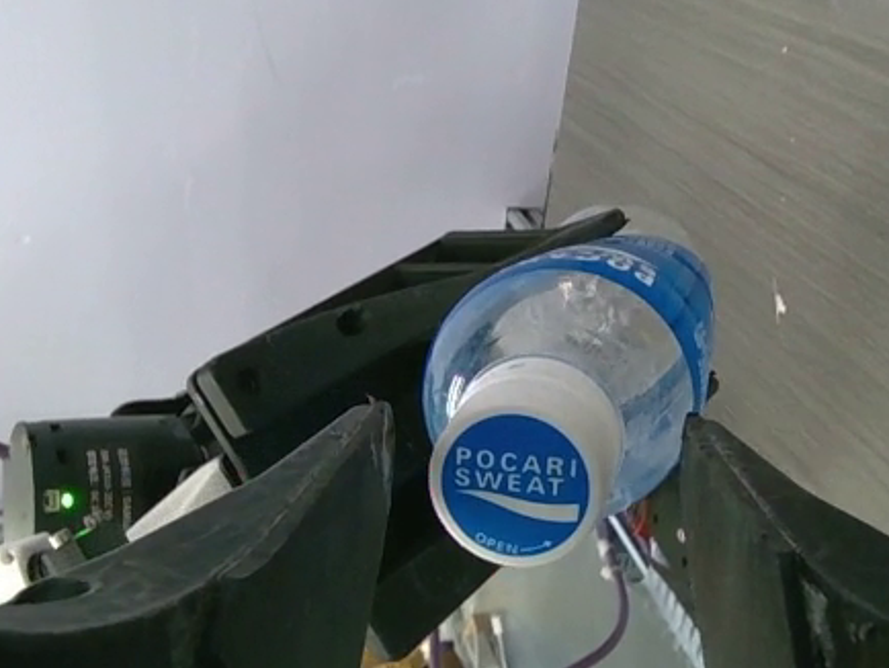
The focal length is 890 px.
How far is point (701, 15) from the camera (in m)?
0.508
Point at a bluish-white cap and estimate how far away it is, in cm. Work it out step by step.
Pixel: (529, 445)
Edge pixels: (476, 554), (579, 372)
Apparent size = √((579 − 476)² + (554 − 372)²) = 209 px
Physical size ≈ 3.5 cm
Depth = focal length × physical size / apparent size = 890 × 3.5 / 209 = 14.9 cm
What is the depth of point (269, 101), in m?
0.703
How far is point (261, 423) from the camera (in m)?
0.239
